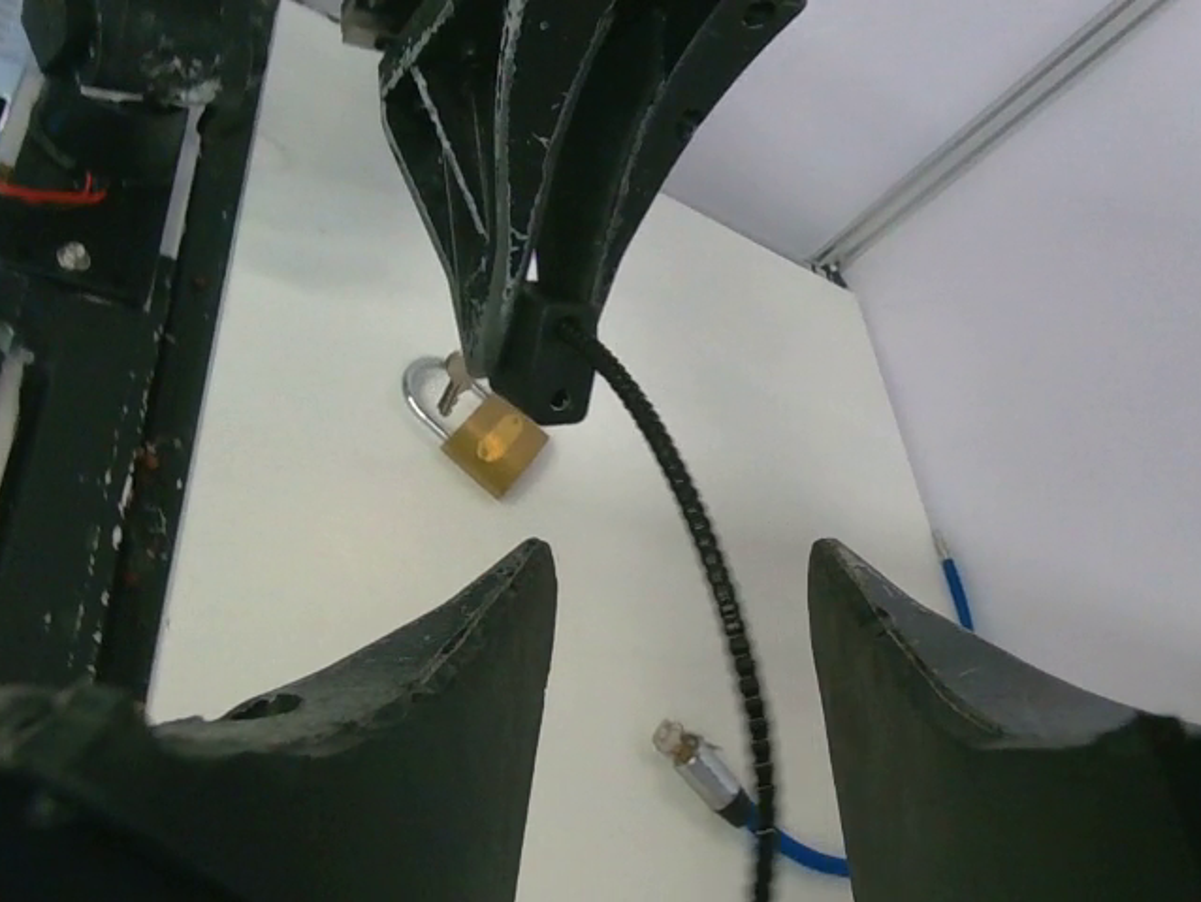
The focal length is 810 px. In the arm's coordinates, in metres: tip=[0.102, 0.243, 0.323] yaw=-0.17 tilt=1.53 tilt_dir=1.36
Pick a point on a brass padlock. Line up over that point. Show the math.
Brass padlock: pixel (494, 449)
Spot straight below the gripper: (229, 832)
Error right in the image ≈ 0.088 m
Error up in the image ≈ 0.240 m
Image right, in the arm's axes = (cos(yaw), sin(yaw)) = (cos(-0.17), sin(-0.17)) = (0.986, -0.169)
Image up, in the arm's axes = (-sin(yaw), cos(yaw)) = (0.169, 0.986)
Move = error right × image right + error up × image up = 0.088 × (0.986, -0.169) + 0.240 × (0.169, 0.986) = (0.127, 0.222) m
Goal = tip + move = (0.102, 0.243) + (0.127, 0.222) = (0.229, 0.465) m
Distance to move = √(0.127² + 0.222²) = 0.256 m
Lined up before moving (within 0.02 m)? 0.256 ≥ 0.02, so no
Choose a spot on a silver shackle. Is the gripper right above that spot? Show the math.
Silver shackle: pixel (426, 392)
Spot straight below the gripper: (229, 832)
Error right in the image ≈ 0.040 m
Error up in the image ≈ 0.273 m
Image right, in the arm's axes = (cos(yaw), sin(yaw)) = (cos(-0.17), sin(-0.17)) = (0.986, -0.169)
Image up, in the arm's axes = (-sin(yaw), cos(yaw)) = (0.169, 0.986)
Move = error right × image right + error up × image up = 0.040 × (0.986, -0.169) + 0.273 × (0.169, 0.986) = (0.086, 0.262) m
Goal = tip + move = (0.102, 0.243) + (0.086, 0.262) = (0.188, 0.505) m
Distance to move = √(0.086² + 0.262²) = 0.276 m
Lined up (within 0.02 m)? 0.276 ≥ 0.02, so no
